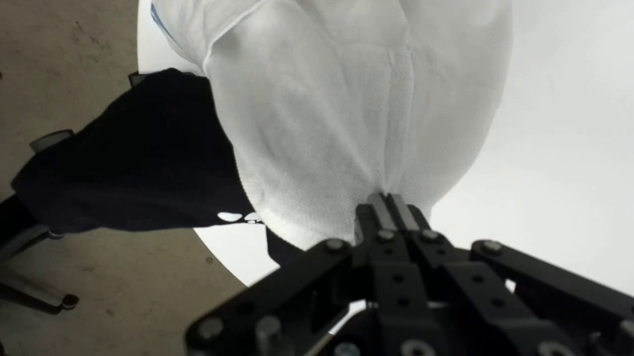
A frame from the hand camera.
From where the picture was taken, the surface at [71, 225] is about 0.228 meters away.
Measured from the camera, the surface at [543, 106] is 0.456 meters away.
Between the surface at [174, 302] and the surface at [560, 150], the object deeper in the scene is the surface at [174, 302].
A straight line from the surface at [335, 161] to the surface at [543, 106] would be 0.400 meters long.
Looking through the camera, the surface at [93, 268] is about 1.474 meters away.
